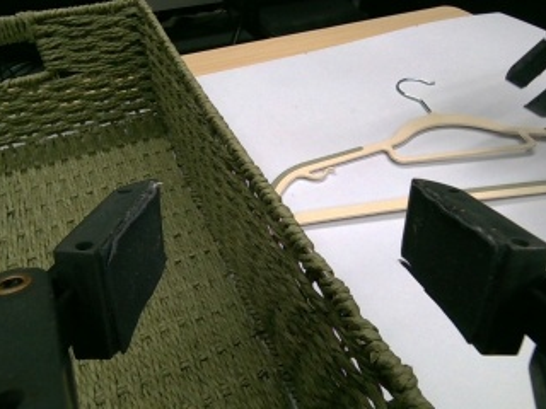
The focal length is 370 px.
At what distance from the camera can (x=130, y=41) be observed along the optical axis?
32.4cm

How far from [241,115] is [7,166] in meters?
0.23

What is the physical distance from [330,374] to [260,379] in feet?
0.26

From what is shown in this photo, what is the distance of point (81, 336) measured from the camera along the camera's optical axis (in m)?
0.07

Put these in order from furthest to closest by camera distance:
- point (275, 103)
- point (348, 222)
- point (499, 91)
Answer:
point (499, 91), point (275, 103), point (348, 222)

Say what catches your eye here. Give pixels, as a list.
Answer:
- hanger [446,142]

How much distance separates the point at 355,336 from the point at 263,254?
7.3 cm

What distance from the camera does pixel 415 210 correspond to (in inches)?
3.94

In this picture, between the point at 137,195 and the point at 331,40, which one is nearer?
the point at 137,195

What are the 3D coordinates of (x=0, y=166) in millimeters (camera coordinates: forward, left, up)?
(324, 246, 35)

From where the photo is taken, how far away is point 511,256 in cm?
7.2

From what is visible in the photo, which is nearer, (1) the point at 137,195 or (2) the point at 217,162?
(1) the point at 137,195

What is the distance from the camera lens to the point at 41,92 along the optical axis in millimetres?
318

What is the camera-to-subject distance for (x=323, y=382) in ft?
0.54

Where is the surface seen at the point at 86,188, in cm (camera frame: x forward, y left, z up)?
(31.2, 16.1, 1.4)

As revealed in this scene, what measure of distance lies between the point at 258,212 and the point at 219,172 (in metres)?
0.05

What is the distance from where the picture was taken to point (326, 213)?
0.31 m

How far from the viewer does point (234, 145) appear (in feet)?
0.59
